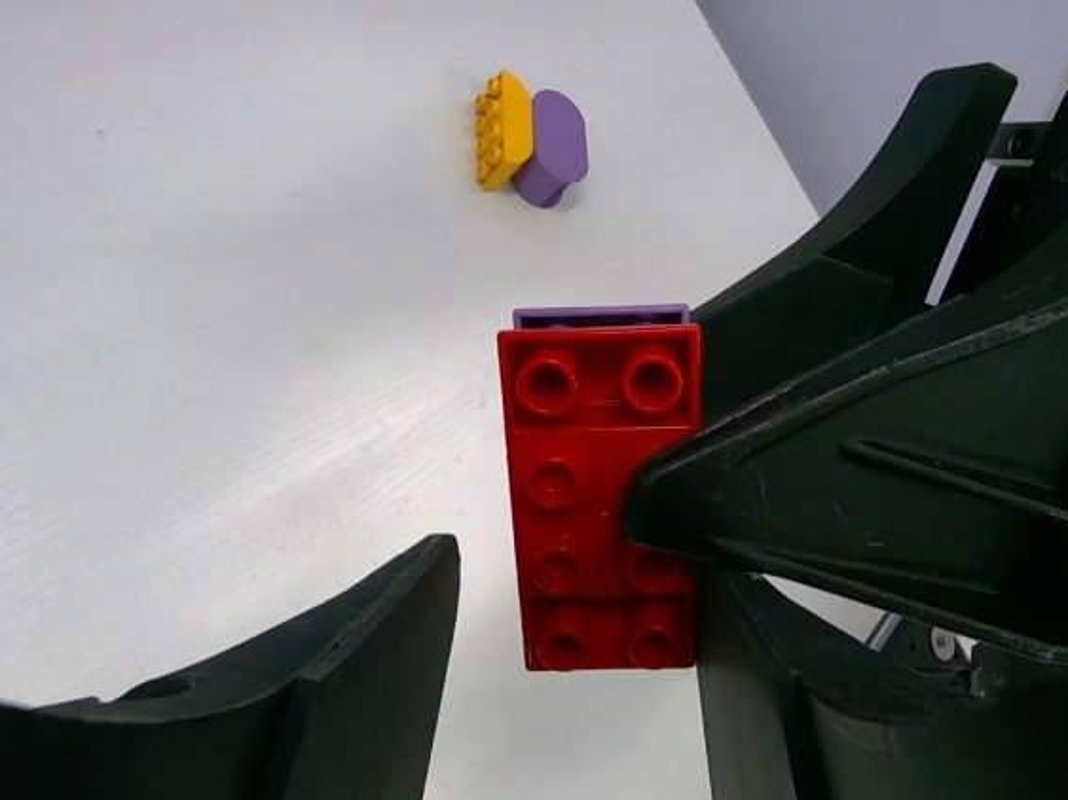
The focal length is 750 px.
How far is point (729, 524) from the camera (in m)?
0.114
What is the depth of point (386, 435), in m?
0.370
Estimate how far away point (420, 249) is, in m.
0.407
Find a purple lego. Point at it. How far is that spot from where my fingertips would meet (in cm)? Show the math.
Where the fingertips would meet: at (570, 551), depth ≈ 14.9 cm
Purple lego: at (556, 165), depth ≈ 43.7 cm
Ahead = object depth − fingertip depth = 43.7 − 14.9 = 28.8 cm
Right of the fingertips ≈ -1.9 cm
Down from the fingertips ≈ -19.4 cm
Total distance = √(ahead² + right² + down²) = √(28.8² + (-1.9)² + (-19.4)²) = 34.8 cm
